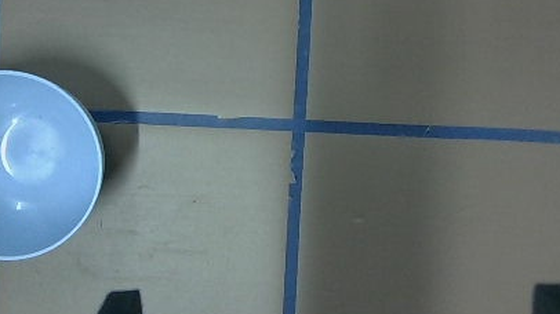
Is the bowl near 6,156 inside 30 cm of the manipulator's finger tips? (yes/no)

no

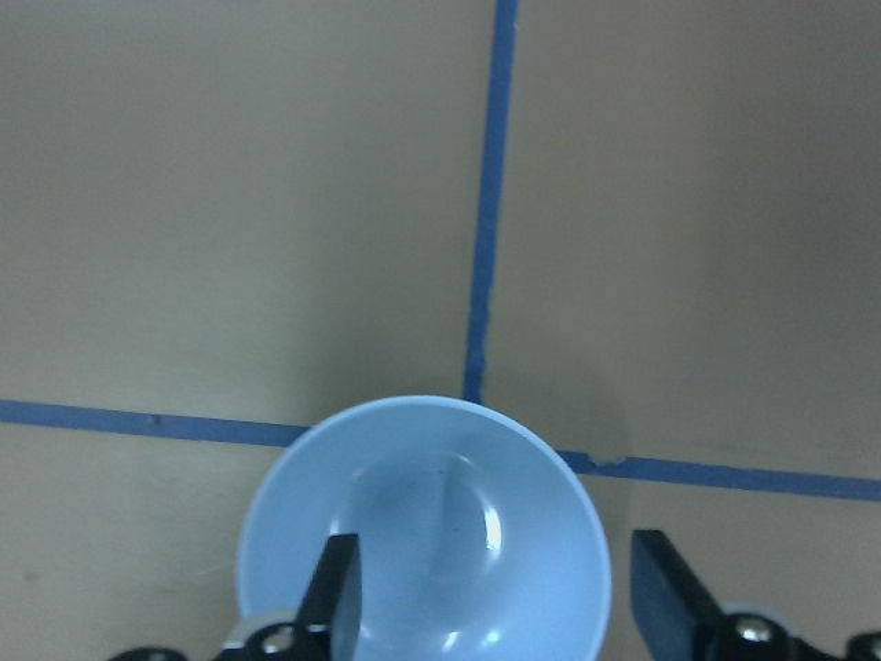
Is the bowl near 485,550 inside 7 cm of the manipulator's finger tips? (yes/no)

no

